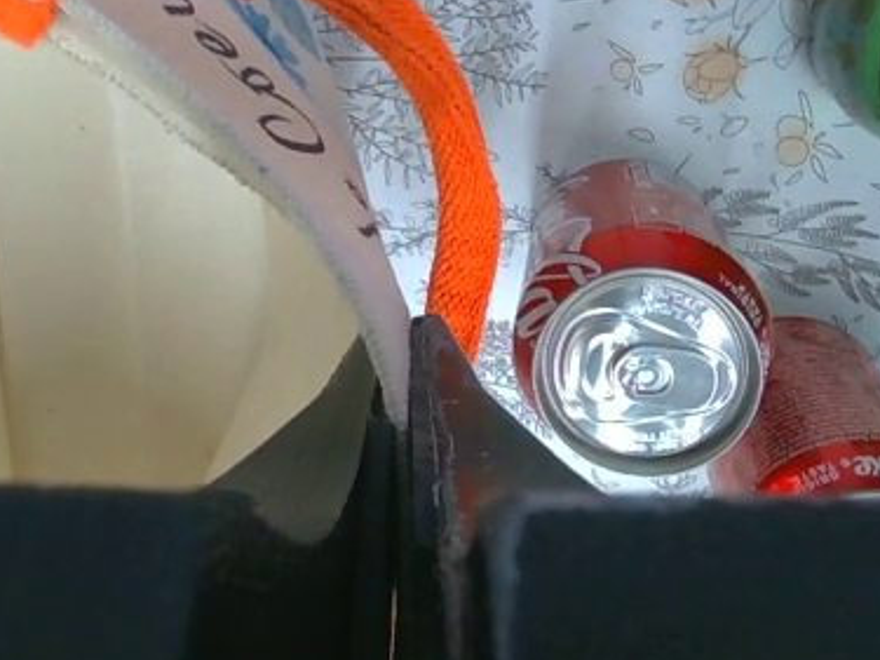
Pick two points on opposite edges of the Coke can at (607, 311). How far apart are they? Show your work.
Actual size ≈ 5.9 cm
Opposite edges: (522, 297), (765, 339)
Size in pixels = √((765 - 522)² + (339 - 297)²) = 247 px
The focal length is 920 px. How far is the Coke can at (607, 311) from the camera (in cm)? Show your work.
Depth = focal length · actual size / size in pixels = 920 · 5.9 / 247 = 22.0 cm
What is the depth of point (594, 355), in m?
0.221
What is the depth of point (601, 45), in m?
0.315
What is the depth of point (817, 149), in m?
0.312
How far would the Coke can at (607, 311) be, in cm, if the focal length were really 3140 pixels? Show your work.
Depth = focal length · actual size / size in pixels = 3140 · 5.9 / 247 = 75.0 cm
